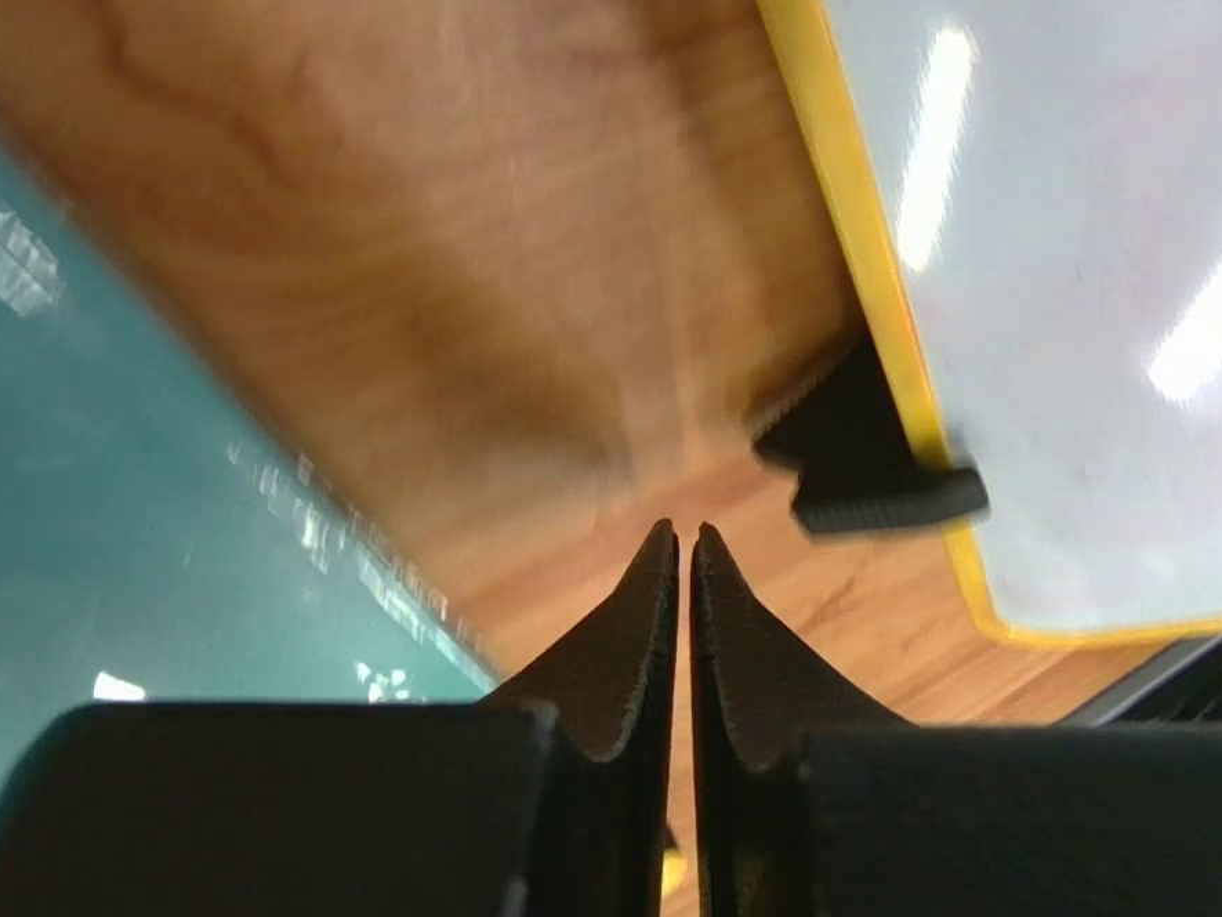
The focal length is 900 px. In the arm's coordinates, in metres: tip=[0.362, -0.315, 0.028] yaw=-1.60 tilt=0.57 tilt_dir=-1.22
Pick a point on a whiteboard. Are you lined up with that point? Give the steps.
Whiteboard: pixel (1195, 127)
Where the gripper would land: (639, 486)
Error right in the image ~ 0.041 m
Error up in the image ~ 0.074 m
Image right, in the arm's axes = (cos(yaw), sin(yaw)) = (cos(-1.60), sin(-1.60)) = (-0.029, -1.000)
Image up, in the arm's axes = (-sin(yaw), cos(yaw)) = (1.000, -0.029)
Move = error right * image right + error up * image up = 0.041 * (-0.029, -1.000) + 0.074 * (1.000, -0.029) = (0.073, -0.043) m
New position = tip + move = (0.362, -0.315) + (0.073, -0.043) = (0.435, -0.358) m
Distance to move = sqrt(0.073**2 + (-0.043)**2) = 0.085 m
Lined up (within 0.02 m)? 0.085 >= 0.02, so no
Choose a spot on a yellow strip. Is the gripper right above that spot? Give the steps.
Yellow strip: pixel (815, 86)
Where the gripper would land: (639, 486)
Error right in the image ~ 0.006 m
Error up in the image ~ 0.078 m
Image right, in the arm's axes = (cos(yaw), sin(yaw)) = (cos(-1.60), sin(-1.60)) = (-0.029, -1.000)
Image up, in the arm's axes = (-sin(yaw), cos(yaw)) = (1.000, -0.029)
Move = error right * image right + error up * image up = 0.006 * (-0.029, -1.000) + 0.078 * (1.000, -0.029) = (0.078, -0.008) m
New position = tip + move = (0.362, -0.315) + (0.078, -0.008) = (0.440, -0.323) m
Distance to move = sqrt(0.078**2 + (-0.008)**2) = 0.078 m
Lined up (within 0.02 m)? 0.078 >= 0.02, so no
